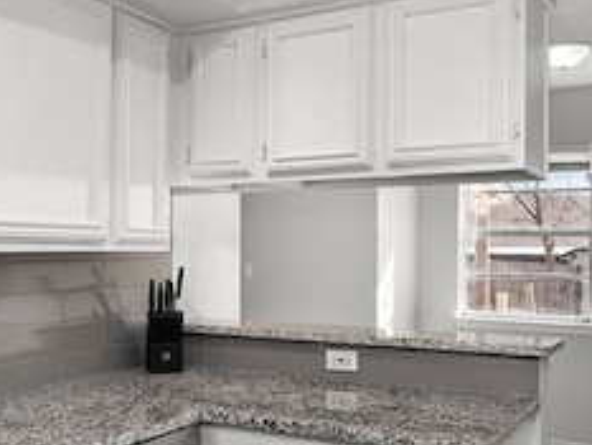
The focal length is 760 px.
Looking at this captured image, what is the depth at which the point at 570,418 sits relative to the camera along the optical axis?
5.11 m

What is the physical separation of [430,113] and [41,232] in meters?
1.24

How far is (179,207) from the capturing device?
305cm

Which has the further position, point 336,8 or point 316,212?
point 316,212

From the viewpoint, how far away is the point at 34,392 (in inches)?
94.3

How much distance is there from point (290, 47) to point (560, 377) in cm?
349

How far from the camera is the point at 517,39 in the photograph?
2.25 meters

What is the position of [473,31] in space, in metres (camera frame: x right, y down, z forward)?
(0.54, -0.58, 2.32)

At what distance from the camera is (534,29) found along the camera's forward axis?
93.3 inches

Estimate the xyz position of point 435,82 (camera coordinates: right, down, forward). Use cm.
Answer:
(43, -44, 238)

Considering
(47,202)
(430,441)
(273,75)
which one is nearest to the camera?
(430,441)

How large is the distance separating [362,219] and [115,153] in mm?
2808

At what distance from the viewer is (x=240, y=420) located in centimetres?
213

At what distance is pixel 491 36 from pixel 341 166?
0.62 metres

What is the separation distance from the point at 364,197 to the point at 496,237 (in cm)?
108

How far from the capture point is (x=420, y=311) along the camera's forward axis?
565cm

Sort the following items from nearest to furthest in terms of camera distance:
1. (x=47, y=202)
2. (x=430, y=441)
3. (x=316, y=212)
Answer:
1. (x=430, y=441)
2. (x=47, y=202)
3. (x=316, y=212)

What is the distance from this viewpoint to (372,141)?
8.13 feet

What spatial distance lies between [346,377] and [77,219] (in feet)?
3.51

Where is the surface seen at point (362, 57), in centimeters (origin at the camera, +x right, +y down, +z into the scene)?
(21, -55, 250)

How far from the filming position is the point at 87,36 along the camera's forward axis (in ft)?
7.82

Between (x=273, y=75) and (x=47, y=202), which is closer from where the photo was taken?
(x=47, y=202)

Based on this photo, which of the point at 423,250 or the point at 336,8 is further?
the point at 423,250
